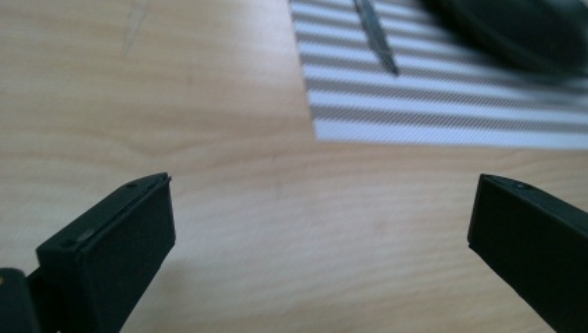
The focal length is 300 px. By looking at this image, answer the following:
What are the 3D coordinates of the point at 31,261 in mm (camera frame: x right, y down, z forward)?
(-101, 36, 115)

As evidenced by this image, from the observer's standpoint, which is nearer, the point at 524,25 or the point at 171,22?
the point at 171,22

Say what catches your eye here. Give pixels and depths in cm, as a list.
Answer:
- knife blade [377, 35]: 24.5 cm

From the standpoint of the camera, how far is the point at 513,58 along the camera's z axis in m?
0.253

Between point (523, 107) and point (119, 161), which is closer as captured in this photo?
point (119, 161)

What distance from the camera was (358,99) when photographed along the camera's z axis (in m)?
0.201

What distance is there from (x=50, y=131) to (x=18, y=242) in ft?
0.175

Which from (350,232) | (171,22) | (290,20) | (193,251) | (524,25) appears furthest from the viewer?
(524,25)

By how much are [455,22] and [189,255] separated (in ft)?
1.014

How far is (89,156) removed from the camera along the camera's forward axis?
0.461 ft

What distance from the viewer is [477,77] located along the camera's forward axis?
0.251 meters

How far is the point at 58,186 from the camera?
0.131 metres

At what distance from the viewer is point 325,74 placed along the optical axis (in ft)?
0.673

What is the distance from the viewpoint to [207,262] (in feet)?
0.428

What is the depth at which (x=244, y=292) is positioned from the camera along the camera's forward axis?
12.8 cm

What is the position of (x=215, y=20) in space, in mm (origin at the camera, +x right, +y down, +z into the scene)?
(-54, -102, 208)

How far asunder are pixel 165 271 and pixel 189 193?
0.036 metres

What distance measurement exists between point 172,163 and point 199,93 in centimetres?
4.8
